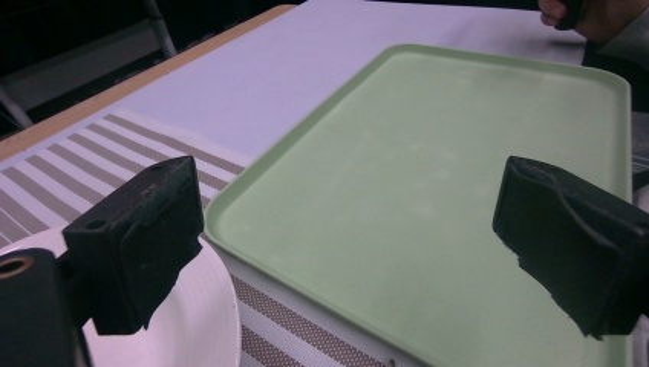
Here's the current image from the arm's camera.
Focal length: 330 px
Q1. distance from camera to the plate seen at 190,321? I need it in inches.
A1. 7.0in.

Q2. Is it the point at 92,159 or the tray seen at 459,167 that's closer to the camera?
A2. The tray seen at 459,167.

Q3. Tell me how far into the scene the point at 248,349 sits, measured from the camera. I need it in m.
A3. 0.190m.

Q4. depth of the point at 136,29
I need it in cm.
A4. 133.3cm.

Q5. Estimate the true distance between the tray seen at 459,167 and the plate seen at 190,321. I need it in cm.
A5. 23.4cm.

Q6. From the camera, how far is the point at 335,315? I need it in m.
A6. 0.200m.

